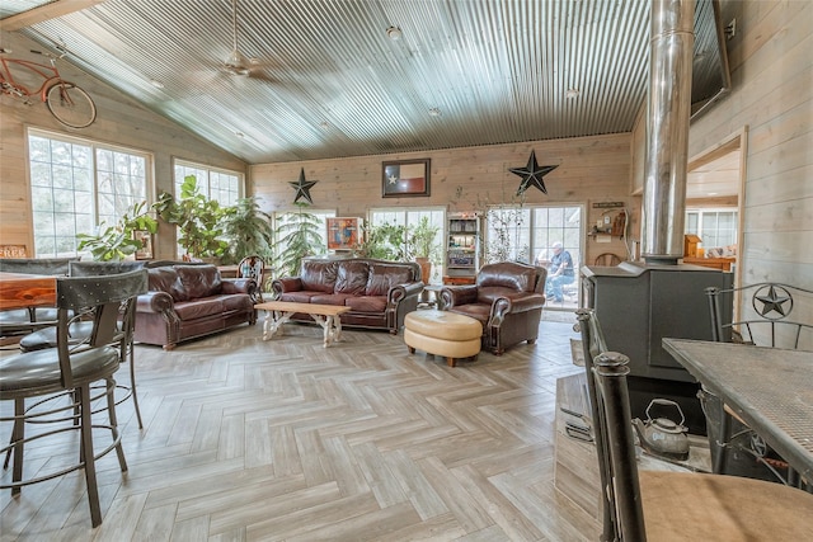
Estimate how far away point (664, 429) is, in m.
1.957
